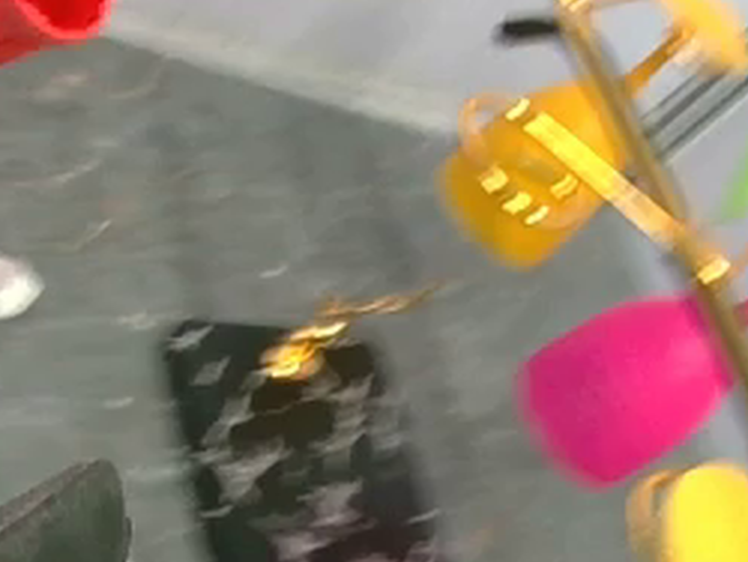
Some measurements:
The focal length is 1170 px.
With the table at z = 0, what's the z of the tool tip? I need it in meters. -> 0.380
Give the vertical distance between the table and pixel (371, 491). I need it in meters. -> 0.018
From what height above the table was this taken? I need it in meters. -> 0.482
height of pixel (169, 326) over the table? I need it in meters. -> 0.000
